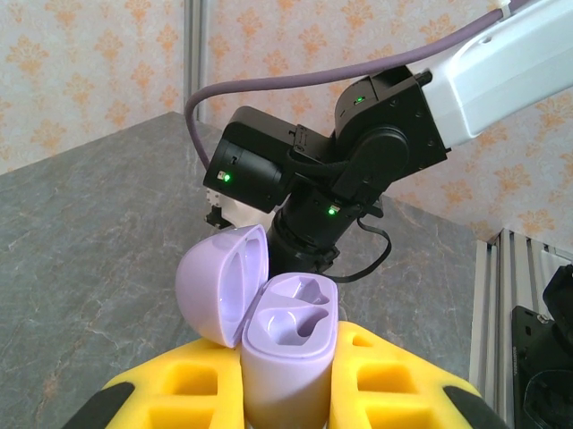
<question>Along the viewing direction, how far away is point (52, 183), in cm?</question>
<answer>Its depth is about 54.2 cm.</answer>
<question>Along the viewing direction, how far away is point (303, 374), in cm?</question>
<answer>Its depth is about 6.7 cm.</answer>
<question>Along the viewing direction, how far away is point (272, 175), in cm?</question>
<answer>Its depth is about 26.5 cm.</answer>
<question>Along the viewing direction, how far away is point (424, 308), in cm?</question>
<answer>Its depth is about 46.7 cm.</answer>
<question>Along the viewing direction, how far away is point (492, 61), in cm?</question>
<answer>Its depth is about 20.2 cm.</answer>
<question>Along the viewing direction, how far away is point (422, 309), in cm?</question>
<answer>Its depth is about 46.5 cm.</answer>
